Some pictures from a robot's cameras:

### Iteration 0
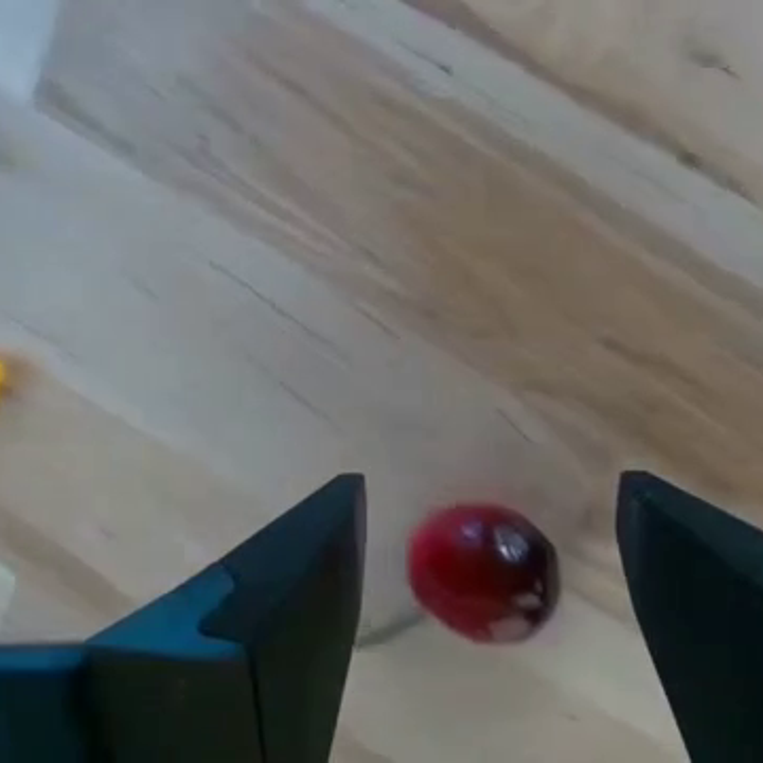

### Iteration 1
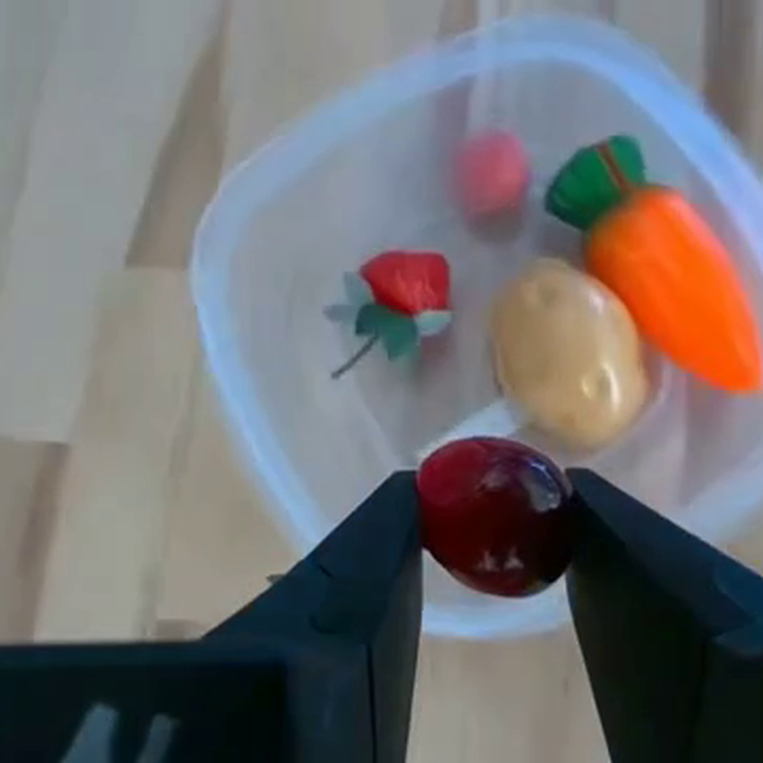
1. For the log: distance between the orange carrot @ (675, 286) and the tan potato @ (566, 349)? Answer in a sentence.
The orange carrot @ (675, 286) and the tan potato @ (566, 349) are 1.4 in apart.
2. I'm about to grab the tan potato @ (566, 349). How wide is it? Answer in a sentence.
The physical width of the tan potato @ (566, 349) comes out to 1.7 in.
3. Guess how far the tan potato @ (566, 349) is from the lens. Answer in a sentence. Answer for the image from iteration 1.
The tan potato @ (566, 349) has a depth from the camera of 7.7 in.
